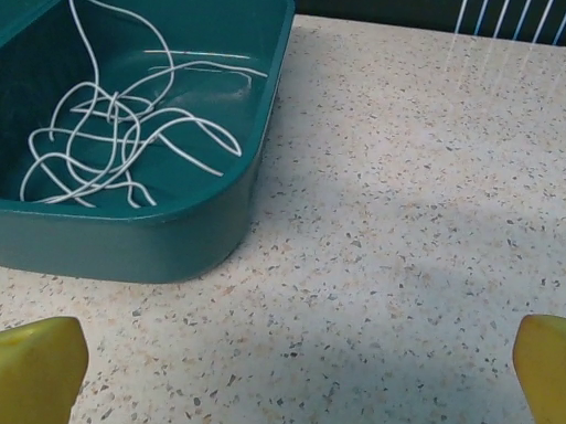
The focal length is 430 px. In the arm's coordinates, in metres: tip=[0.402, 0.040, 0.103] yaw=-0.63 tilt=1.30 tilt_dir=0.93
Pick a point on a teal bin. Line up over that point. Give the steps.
Teal bin: at (233, 22)
Where the gripper would land: below the picture
Error right in the picture ≈ -0.048 m
Error up in the picture ≈ 0.290 m
Picture right, in the arm's axes = (cos(yaw), sin(yaw)) = (cos(-0.63), sin(-0.63)) = (0.808, -0.589)
Picture up, in the arm's axes = (-sin(yaw), cos(yaw)) = (0.589, 0.808)
Move = error right * picture right + error up * picture up = -0.048 * (0.808, -0.589) + 0.290 * (0.589, 0.808) = (0.132, 0.263) m
Target = tip + move = (0.402, 0.040) + (0.132, 0.263) = (0.534, 0.303) m
Length of the move = sqrt(0.132^2 + 0.263^2) = 0.294 m
Lined up already (within 0.02 m)? 0.294 >= 0.02, so no
